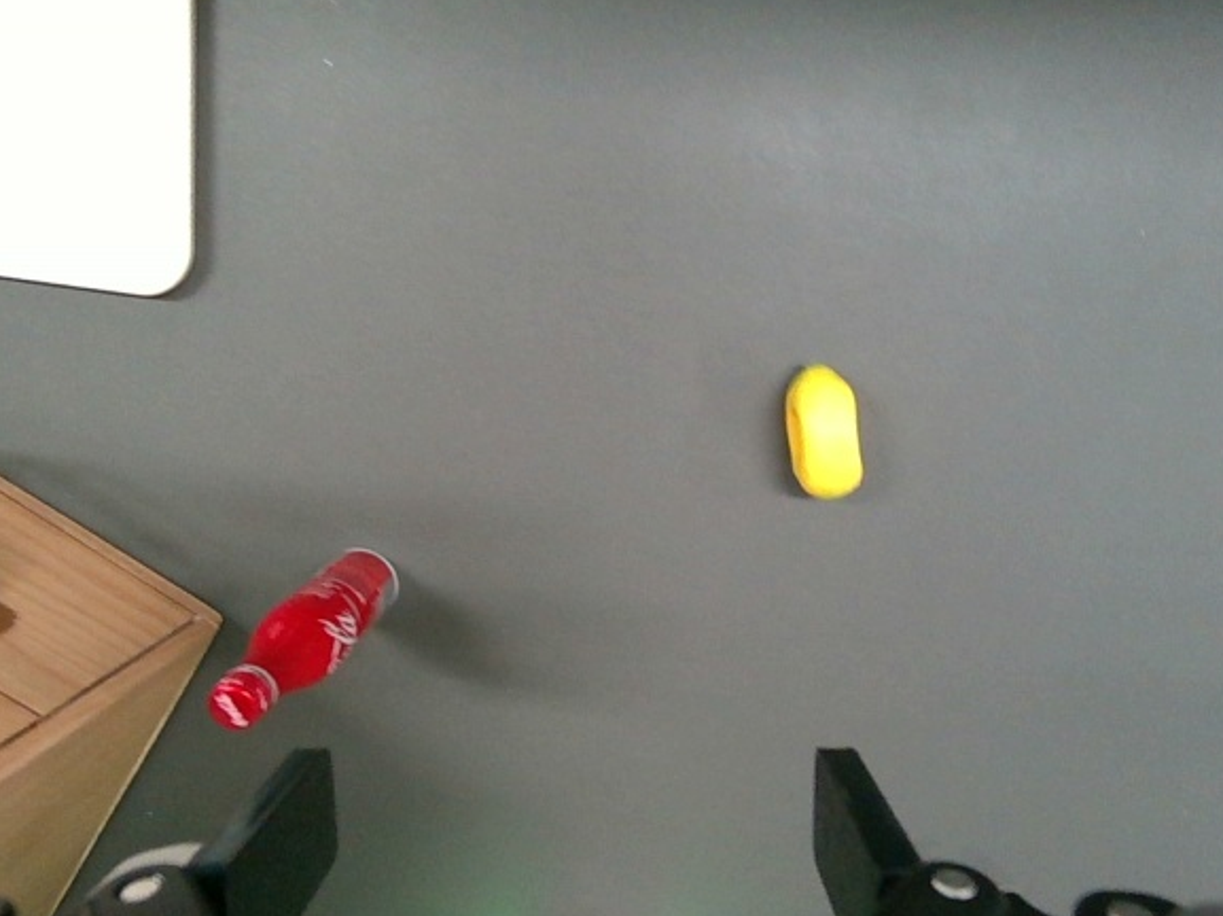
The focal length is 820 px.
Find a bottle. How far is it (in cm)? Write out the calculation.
Location: (312, 630)
Opposite edges: (271, 610), (332, 672)
Apparent span = sqrt((332 - 271)^2 + (672 - 610)^2) = 87 px
Actual span ≈ 5.2 cm
Distance = focal length * actual span / apparent span = 820 * 5.2 / 87 = 49.0 cm
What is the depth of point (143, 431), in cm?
57.6
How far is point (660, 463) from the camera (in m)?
0.560
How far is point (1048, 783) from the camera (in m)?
0.604
